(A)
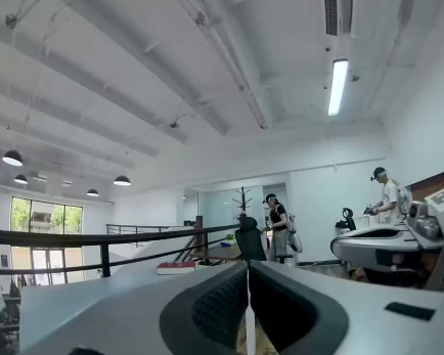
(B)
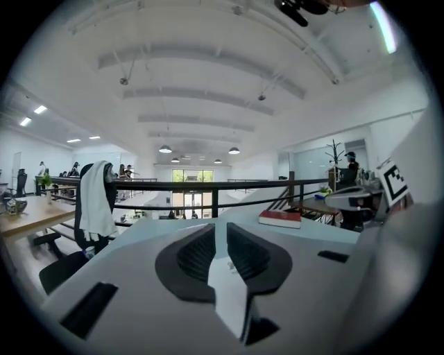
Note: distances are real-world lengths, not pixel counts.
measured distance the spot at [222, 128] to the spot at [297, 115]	3.2 metres
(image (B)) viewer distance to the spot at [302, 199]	1.3 metres
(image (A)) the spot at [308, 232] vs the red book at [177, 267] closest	the red book at [177, 267]
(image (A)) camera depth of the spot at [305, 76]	2.3 metres
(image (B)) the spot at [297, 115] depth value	2.9 metres
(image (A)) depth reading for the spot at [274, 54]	2.1 metres
